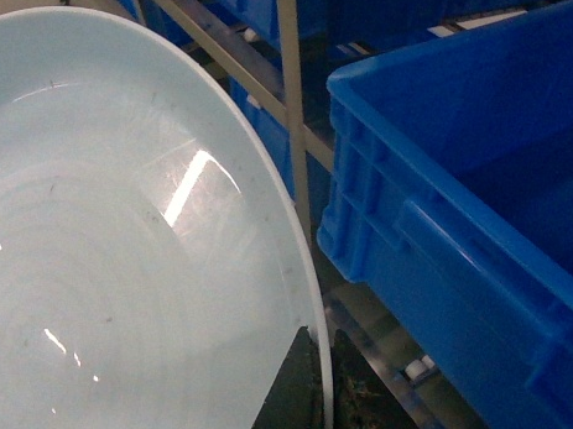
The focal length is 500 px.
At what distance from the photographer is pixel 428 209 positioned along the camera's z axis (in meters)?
0.29

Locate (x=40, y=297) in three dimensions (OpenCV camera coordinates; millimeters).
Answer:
(-67, 23, 133)

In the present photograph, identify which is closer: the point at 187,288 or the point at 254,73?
the point at 187,288

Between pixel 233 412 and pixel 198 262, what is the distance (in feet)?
0.11

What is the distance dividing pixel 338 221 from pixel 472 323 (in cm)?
14.1

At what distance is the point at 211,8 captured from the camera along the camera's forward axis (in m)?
0.88

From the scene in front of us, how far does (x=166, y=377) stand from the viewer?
11.7cm

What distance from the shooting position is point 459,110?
1.479ft

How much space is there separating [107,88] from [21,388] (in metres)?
0.08

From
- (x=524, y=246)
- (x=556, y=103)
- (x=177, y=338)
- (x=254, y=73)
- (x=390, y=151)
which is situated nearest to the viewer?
(x=177, y=338)

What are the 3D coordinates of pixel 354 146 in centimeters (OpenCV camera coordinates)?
(4.6, -4.6, 34.4)

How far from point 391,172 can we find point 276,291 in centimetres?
23.3

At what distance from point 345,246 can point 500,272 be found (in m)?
0.17

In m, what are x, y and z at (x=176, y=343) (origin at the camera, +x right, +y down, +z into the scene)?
(-0.026, 0.031, 0.117)

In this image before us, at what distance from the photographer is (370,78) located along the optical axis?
360 mm

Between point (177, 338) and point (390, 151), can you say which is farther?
point (390, 151)

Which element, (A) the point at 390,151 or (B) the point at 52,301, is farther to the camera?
(A) the point at 390,151

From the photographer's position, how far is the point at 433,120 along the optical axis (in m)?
0.44

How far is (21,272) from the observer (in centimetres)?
13.7

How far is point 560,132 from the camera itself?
0.59 m

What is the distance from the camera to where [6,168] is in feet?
0.47

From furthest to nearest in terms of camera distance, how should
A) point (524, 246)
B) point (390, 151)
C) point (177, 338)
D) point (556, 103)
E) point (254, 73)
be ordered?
point (254, 73) > point (556, 103) > point (390, 151) > point (524, 246) > point (177, 338)

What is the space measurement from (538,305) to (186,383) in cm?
19.5
